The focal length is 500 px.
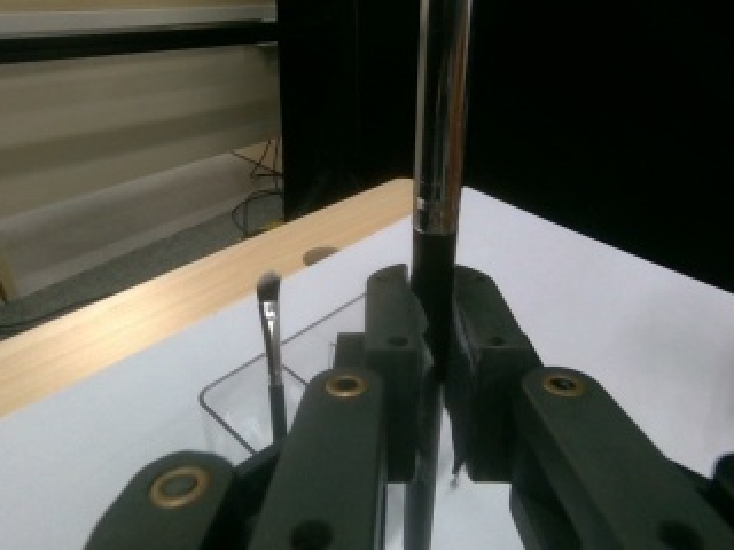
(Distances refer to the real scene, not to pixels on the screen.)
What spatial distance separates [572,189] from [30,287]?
1446mm

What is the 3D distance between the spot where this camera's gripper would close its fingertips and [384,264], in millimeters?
386

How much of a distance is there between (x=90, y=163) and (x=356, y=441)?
155.3 cm

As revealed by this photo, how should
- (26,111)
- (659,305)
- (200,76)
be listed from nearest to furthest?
(659,305)
(26,111)
(200,76)

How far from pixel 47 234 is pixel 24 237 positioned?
6.1cm

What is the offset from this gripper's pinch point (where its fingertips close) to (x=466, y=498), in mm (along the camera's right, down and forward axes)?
(48, 127, 184)

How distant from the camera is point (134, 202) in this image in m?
1.805

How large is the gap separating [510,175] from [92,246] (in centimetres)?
128.1

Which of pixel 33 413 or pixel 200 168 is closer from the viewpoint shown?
pixel 33 413

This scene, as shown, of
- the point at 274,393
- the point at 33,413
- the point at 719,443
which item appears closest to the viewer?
the point at 274,393

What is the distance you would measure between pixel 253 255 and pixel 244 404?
305 mm

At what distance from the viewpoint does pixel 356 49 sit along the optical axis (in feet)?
4.342

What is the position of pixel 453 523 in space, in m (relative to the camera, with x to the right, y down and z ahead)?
(0.049, 0.143, 0.283)

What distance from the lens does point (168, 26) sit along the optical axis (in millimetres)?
1012

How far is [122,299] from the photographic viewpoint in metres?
0.447

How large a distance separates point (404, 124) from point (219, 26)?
1.674 feet

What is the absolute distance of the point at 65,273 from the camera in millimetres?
1492

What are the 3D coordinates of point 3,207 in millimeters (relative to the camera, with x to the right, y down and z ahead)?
(-904, -168, 1251)

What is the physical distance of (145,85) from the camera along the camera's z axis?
1.403 m

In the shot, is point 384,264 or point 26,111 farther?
point 26,111

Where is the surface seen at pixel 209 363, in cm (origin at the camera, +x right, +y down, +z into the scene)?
(-11.4, 6.4, 36.5)

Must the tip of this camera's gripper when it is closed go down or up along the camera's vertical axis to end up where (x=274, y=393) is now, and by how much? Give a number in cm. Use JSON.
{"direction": "down", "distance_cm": 4.7}

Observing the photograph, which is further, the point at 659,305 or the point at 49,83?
the point at 49,83

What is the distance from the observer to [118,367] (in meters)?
0.353

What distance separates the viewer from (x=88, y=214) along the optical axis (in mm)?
1710

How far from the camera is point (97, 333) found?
16.11 inches

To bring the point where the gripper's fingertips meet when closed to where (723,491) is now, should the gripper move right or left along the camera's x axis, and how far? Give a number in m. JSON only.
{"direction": "right", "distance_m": 0.027}
